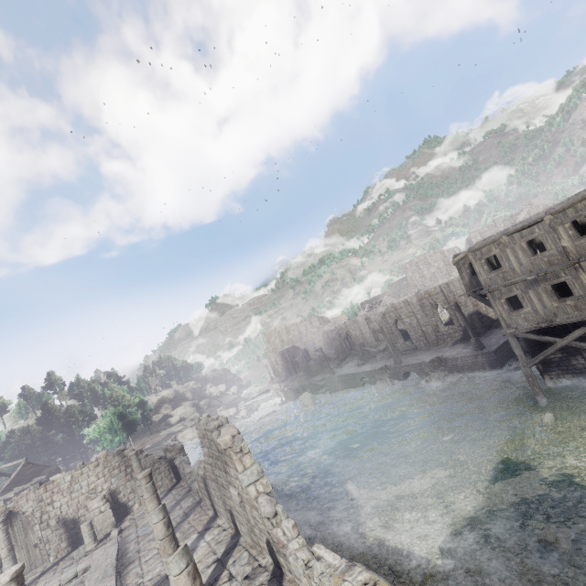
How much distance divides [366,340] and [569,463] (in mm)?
50625

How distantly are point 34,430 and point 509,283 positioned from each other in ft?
256

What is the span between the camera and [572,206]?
14875 millimetres

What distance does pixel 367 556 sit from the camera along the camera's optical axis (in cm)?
1209

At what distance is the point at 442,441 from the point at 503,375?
29.2 ft

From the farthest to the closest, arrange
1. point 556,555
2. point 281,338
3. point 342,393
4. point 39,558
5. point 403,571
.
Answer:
point 281,338 > point 342,393 > point 39,558 > point 403,571 > point 556,555

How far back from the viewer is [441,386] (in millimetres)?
27281

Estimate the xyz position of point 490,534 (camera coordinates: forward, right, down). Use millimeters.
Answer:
(11109, 7481, 9148)

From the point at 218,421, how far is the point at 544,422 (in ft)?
57.7

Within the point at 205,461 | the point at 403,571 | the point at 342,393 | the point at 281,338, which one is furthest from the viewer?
the point at 281,338

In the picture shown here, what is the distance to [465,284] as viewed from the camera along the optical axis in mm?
22297

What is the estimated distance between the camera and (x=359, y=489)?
58.3 ft

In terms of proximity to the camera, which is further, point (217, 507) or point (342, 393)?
point (342, 393)

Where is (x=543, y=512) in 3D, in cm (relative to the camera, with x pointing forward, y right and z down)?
(1112, 950, 832)

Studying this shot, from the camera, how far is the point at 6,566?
1606 cm

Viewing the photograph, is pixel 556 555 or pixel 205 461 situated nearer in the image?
pixel 556 555

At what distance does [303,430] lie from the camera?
33.9m

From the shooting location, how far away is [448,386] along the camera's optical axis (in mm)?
26609

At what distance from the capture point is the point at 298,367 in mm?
66000

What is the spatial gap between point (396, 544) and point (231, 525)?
23.4 feet

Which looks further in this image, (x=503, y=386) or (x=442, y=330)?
(x=442, y=330)

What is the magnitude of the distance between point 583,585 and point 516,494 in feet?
14.8

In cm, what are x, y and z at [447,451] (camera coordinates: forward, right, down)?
(1775, 935, 962)
